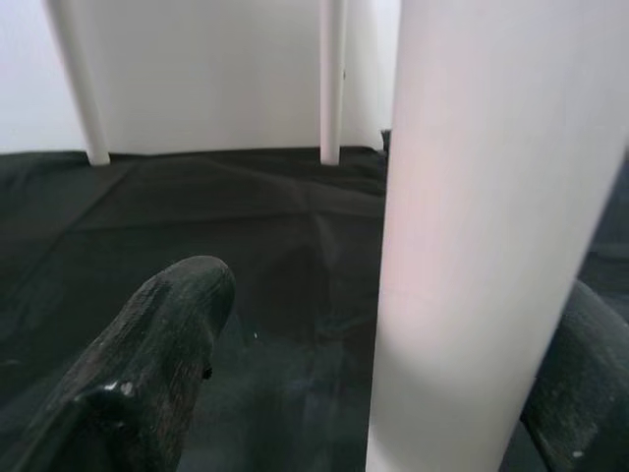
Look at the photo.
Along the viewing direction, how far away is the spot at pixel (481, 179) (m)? Its depth is about 0.055 m.
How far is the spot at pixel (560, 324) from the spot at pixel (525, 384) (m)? It's about 0.012 m.
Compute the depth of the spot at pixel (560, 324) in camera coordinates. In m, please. Its depth is about 0.067 m.
